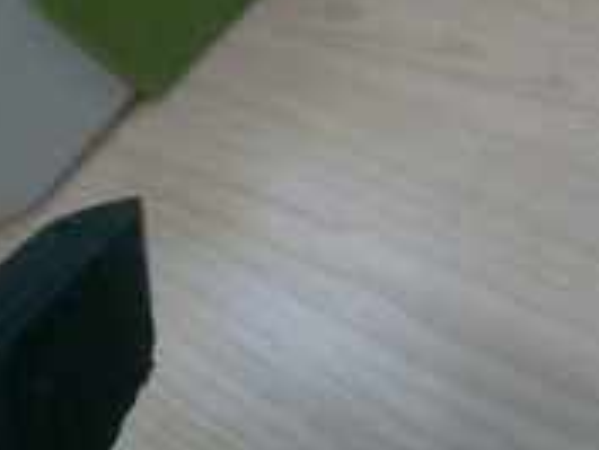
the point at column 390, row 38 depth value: 27.9 cm
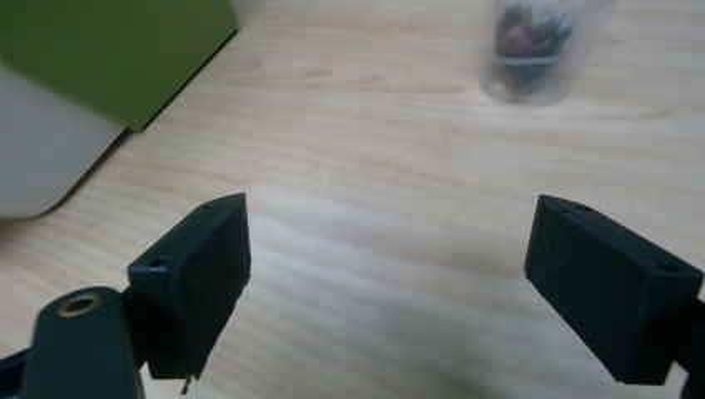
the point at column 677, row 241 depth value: 13.7 cm
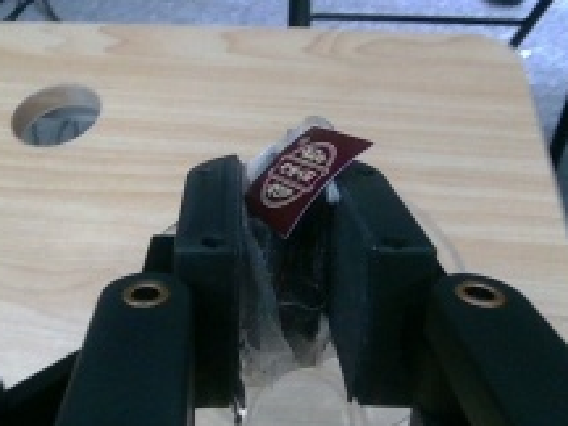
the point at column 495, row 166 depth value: 27.5 cm
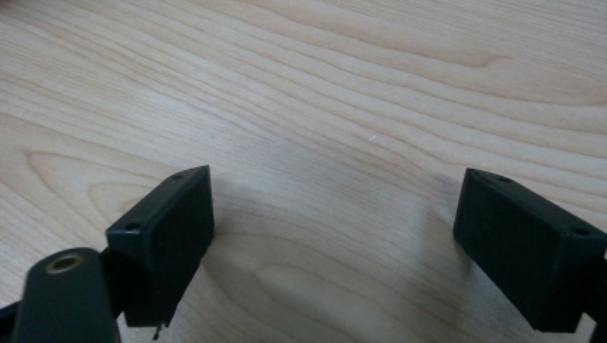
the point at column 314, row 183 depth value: 11.2 cm
